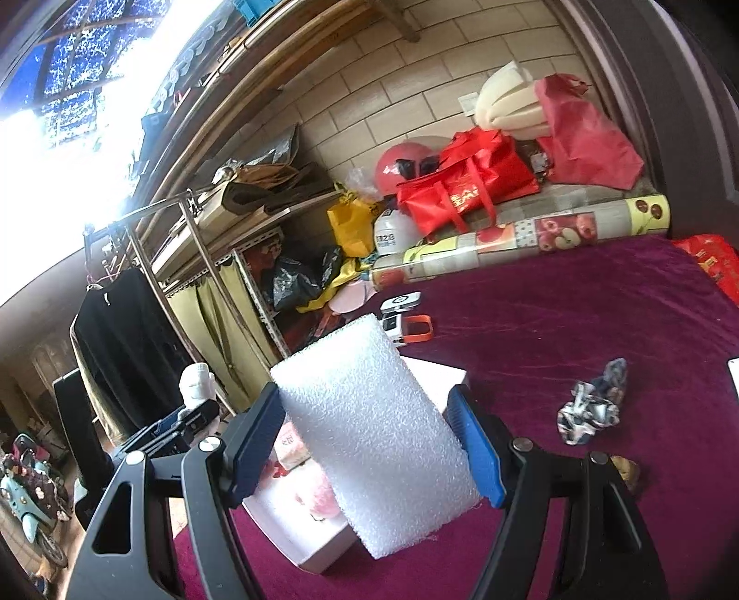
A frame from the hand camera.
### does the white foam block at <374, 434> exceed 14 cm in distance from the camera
No

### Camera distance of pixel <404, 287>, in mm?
Somewhere near 769 mm.

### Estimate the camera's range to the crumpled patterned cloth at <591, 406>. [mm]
Estimated at 202 mm.

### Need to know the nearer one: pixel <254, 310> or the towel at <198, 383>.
The closer one is the towel at <198, 383>.

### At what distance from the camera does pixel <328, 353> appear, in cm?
Roughly 12.6 cm from the viewpoint.

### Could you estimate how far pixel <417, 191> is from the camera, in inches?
Looks like 30.5 in.

